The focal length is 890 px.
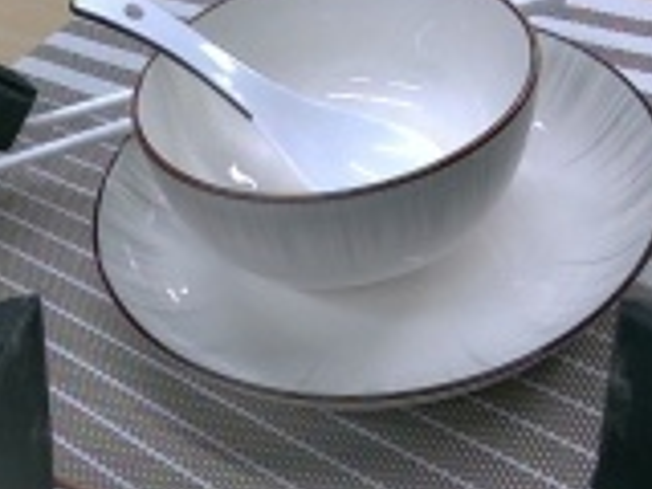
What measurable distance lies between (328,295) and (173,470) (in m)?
0.074

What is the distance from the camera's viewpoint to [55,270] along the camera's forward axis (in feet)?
1.055

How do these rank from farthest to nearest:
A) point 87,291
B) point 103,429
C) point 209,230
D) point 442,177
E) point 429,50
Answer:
1. point 87,291
2. point 429,50
3. point 103,429
4. point 209,230
5. point 442,177

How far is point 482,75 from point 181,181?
0.332ft

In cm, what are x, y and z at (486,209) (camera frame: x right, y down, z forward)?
(4.3, -0.9, 24.7)

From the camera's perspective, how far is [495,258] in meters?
0.285

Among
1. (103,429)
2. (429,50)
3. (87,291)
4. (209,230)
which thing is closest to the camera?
(209,230)

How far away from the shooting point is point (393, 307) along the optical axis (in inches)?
10.85

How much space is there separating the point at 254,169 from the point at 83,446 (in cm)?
10.1

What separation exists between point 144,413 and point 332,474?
0.209 ft

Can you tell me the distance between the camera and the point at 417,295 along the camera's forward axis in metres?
0.278

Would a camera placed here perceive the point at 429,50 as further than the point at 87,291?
No

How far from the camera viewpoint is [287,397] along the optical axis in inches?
9.00

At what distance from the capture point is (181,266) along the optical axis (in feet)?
0.975

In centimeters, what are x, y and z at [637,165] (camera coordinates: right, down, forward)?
(9.4, -2.4, 27.9)

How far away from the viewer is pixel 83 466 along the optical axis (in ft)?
0.846

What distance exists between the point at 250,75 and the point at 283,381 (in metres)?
0.097

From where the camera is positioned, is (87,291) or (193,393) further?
(87,291)

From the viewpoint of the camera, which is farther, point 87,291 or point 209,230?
point 87,291

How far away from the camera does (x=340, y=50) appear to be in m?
0.300

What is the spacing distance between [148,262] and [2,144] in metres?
0.080

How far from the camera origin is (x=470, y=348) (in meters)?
0.258

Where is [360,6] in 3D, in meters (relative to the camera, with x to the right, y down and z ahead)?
(0.011, -0.078, 0.297)
